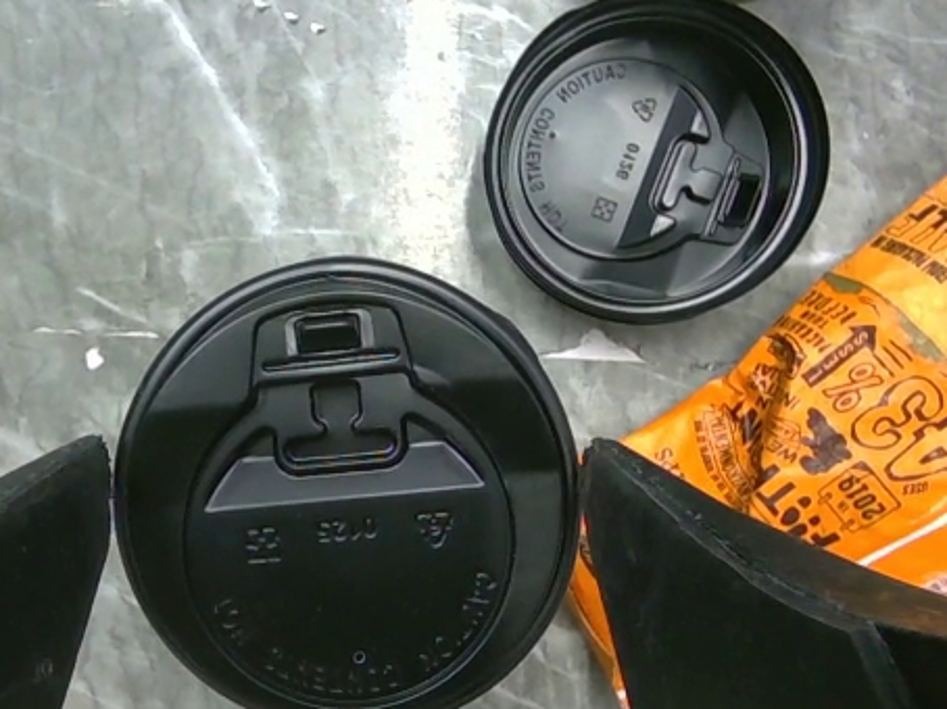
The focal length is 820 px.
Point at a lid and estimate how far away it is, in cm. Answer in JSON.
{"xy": [347, 486], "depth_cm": 14.6}
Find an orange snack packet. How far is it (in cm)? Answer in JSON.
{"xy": [866, 430], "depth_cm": 22.1}
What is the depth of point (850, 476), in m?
0.22
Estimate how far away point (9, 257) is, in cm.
26.4
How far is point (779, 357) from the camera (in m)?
0.23
